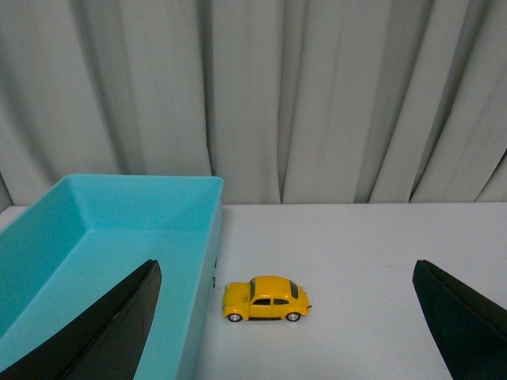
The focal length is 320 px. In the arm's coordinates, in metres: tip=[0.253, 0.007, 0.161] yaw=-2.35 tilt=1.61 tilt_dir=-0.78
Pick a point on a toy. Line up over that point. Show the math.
Toy: at (270, 297)
Going straight down, the gripper lands: below the picture
Offset right in the picture ≈ 0.015 m
Offset up in the picture ≈ 0.180 m
Picture right, in the arm's axes = (cos(yaw), sin(yaw)) = (cos(-2.35), sin(-2.35)) = (-0.703, -0.711)
Picture up, in the arm's axes = (-sin(yaw), cos(yaw)) = (0.711, -0.703)
Move = offset right × picture right + offset up × picture up = 0.015 × (-0.703, -0.711) + 0.180 × (0.711, -0.703) = (0.117, -0.137) m
New position = tip + move = (0.253, 0.007) + (0.117, -0.137) = (0.370, -0.130) m
Length of the move = √(0.117² + (-0.137)²) = 0.180 m
Lined up before the move (within 0.02 m)? 0.180 ≥ 0.02, so no
